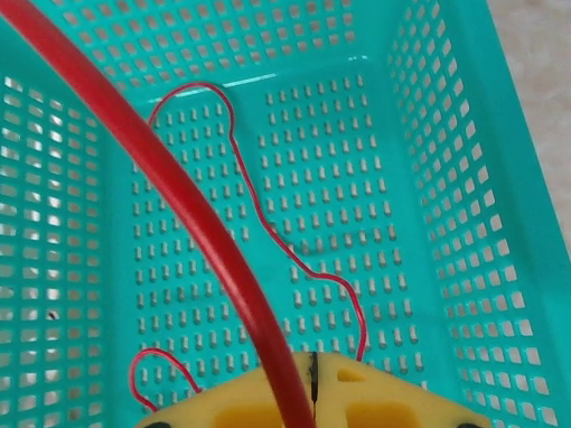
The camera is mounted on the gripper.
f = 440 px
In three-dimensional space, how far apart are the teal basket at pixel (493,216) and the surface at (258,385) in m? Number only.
0.146

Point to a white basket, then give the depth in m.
No white basket visible

